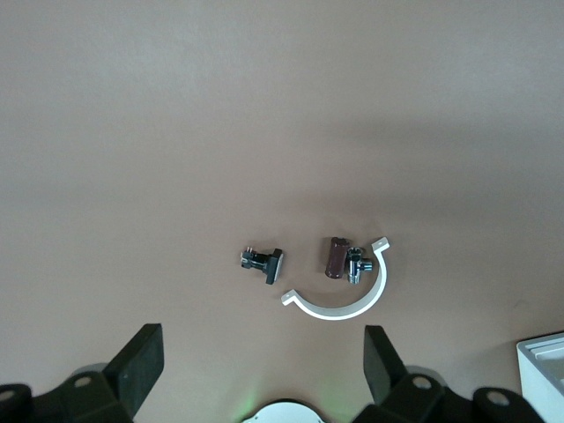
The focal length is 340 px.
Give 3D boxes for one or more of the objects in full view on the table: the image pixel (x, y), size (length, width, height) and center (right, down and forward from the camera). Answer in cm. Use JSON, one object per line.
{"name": "dark brown cylinder", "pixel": [339, 247], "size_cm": [6.3, 2.8, 2.6], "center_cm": [8.7, 7.3, 54.6]}

